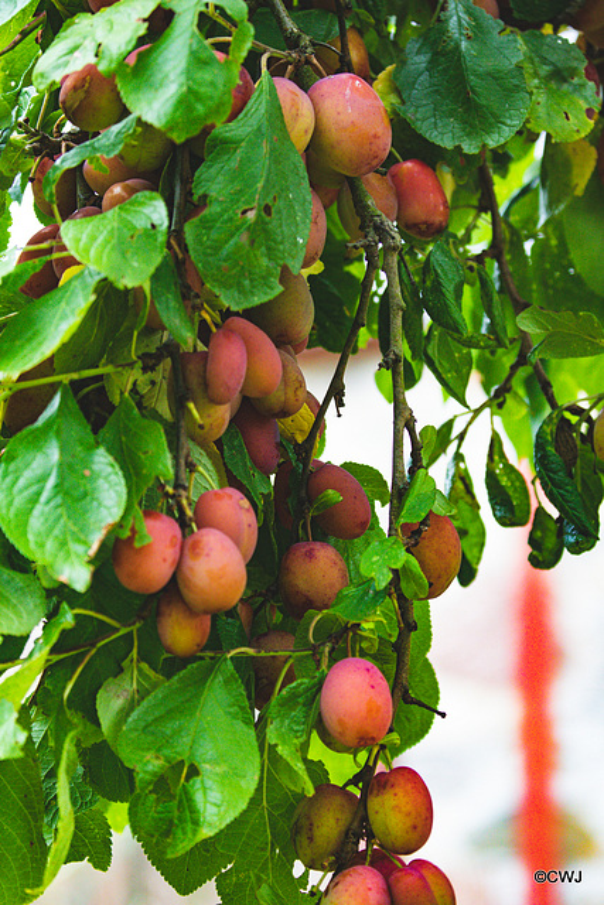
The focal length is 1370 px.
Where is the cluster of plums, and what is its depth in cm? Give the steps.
Location: (382, 805)
Opposite edges: (343, 661), (385, 904)
Size in pixels = √((385 - 343)² + (904 - 661)²) = 247 px
True size ≈ 11.2 cm
Depth = focal length · true size / size in pixels = 1370 · 11.2 / 247 = 62.1 cm
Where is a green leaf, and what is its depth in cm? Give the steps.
Location: (251, 205)
Opposite edges: (239, 310), (265, 72)
Size in pixels = √((265 - 239)² + (310 - 72)²) = 239 px
True size ≈ 10.4 cm
Depth = focal length · true size / size in pixels = 1370 · 10.4 / 239 = 59.6 cm
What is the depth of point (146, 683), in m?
0.592
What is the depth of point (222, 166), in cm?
59.4
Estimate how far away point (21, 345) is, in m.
0.565
